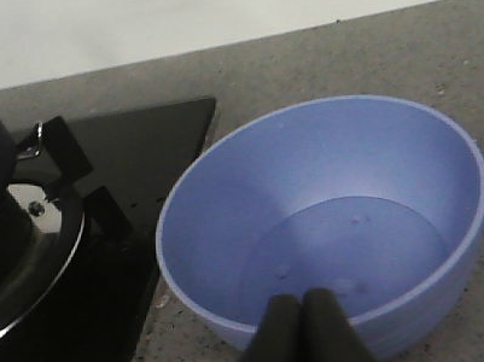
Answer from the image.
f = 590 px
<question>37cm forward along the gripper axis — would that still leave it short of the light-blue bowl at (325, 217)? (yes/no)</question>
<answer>No</answer>
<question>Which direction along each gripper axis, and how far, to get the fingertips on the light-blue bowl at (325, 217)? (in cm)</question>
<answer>1.4cm to the right, 6.8cm down, 20.4cm forward</answer>
